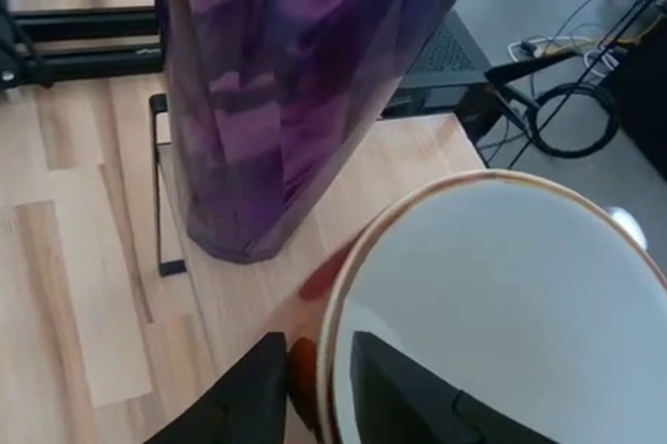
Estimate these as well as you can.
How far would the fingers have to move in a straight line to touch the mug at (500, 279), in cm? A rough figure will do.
approx. 6 centimetres
